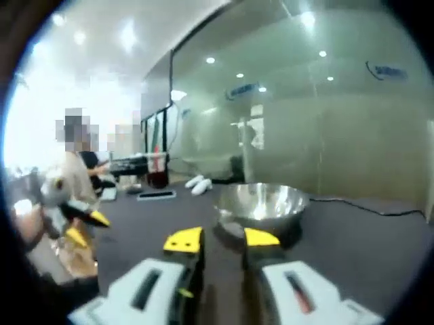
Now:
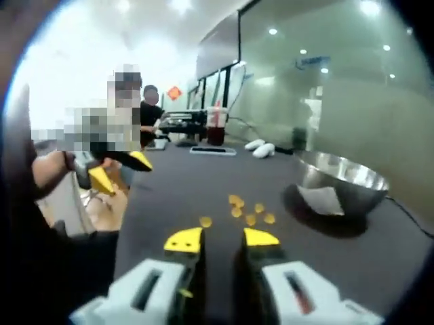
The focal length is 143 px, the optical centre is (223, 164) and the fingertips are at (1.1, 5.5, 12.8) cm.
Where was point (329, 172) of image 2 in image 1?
[251, 201]
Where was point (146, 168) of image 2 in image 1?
[104, 225]
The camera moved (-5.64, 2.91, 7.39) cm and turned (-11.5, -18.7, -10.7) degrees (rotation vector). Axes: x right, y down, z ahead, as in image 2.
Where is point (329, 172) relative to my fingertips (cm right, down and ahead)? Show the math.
Match in image 1: (251, 201)
Lens distortion: too large to triangulate
Estimated depth ≈ 23.2 cm
Right of the camera ≈ 21.6 cm
Down from the camera ≈ 1.7 cm
Offset = (right, down, depth) - fingertips = (21.6, 1.7, 23.2) - (1.1, 5.5, 12.8) = (20.5, -3.8, 10.4) cm
Is that point where the fingertips would close? no
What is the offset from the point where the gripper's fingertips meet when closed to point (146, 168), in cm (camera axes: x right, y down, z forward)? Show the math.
Match in image 1: (104, 225)
Lens distortion: too large to triangulate
Estimated depth ≈ 21.5 cm
Right of the camera ≈ -12.8 cm
Down from the camera ≈ 0.7 cm
Offset = (right, down, depth) - fingertips = (-12.8, 0.7, 21.5) - (1.1, 5.5, 12.8) = (-13.9, -4.8, 8.7) cm
Is that point where the fingertips would close? no
